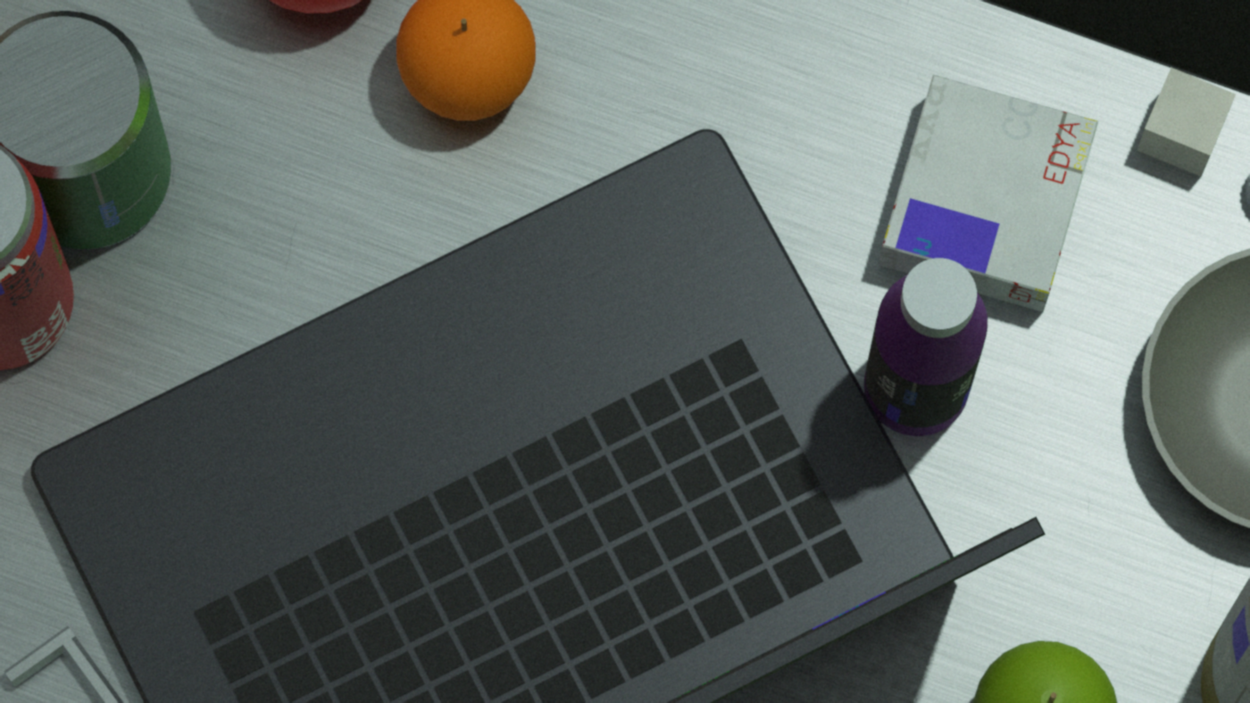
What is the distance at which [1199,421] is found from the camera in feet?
6.701

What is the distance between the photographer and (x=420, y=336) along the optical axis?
204.4 cm

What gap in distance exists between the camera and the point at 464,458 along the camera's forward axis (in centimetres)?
203.0

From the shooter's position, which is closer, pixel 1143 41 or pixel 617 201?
pixel 617 201

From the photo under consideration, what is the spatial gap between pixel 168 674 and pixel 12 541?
93 mm

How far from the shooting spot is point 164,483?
6.646 feet

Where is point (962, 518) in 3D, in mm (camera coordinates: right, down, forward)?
(145, 72, 2036)

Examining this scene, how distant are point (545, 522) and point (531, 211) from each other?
140 mm

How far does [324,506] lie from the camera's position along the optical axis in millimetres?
2023

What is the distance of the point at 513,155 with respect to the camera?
2.079 m

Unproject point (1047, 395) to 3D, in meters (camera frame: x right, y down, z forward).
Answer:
(0.183, 0.019, 2.051)

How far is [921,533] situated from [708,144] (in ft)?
0.645

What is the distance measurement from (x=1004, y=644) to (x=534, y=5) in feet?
1.157

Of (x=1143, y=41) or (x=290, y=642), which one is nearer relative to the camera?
(x=290, y=642)

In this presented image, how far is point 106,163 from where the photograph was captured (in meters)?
1.965

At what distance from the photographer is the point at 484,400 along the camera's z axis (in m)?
2.037
